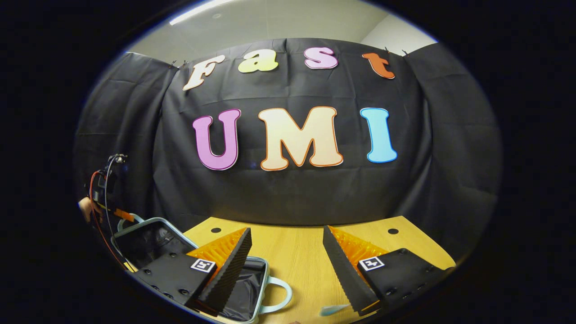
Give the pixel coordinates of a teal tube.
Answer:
[334, 309]

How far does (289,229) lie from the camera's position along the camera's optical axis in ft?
2.103

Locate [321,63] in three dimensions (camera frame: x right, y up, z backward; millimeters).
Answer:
(190, 649, -590)

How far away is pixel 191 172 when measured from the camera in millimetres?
651

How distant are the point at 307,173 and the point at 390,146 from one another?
45.7 cm

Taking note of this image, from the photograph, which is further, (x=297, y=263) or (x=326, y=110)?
(x=326, y=110)

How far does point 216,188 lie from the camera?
65.4 cm

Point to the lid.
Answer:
(139, 236)

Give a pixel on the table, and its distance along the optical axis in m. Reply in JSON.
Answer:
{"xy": [297, 252], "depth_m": 0.459}

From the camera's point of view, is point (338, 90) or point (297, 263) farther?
point (338, 90)

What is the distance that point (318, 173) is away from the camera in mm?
629

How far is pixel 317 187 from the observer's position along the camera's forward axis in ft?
2.082

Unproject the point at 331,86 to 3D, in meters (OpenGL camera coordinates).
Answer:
(0.224, 0.456, -0.597)

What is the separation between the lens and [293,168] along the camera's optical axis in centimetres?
62.9

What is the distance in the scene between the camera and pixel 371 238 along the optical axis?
1.573 ft

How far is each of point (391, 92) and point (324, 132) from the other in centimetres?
54.2

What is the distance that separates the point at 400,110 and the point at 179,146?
126.6 cm

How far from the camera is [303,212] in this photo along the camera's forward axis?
0.653m

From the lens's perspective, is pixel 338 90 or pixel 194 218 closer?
pixel 338 90

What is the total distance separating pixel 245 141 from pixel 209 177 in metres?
0.276
